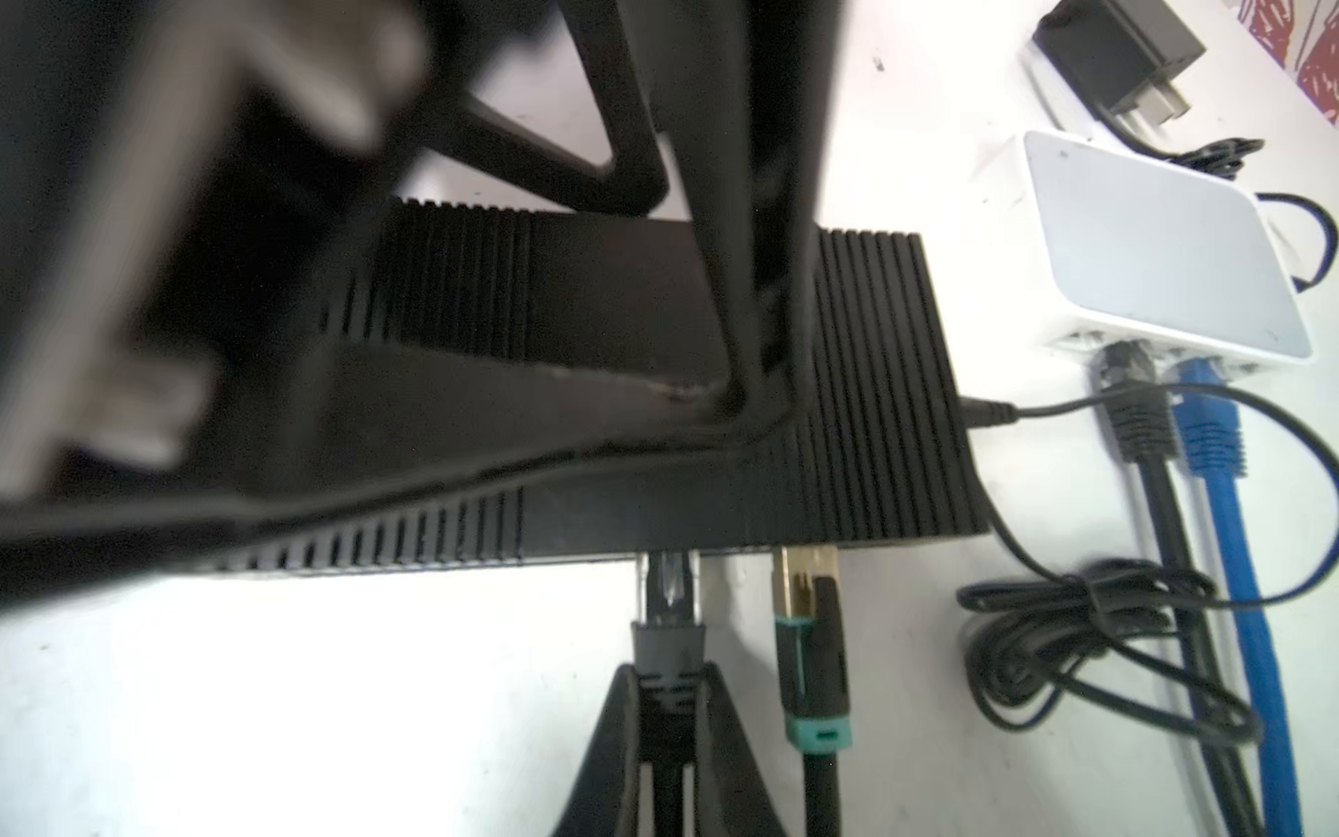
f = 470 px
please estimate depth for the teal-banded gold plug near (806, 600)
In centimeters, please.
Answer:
approx. 9.3 cm
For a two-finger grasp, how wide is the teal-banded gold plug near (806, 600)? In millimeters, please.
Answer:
approx. 13 mm
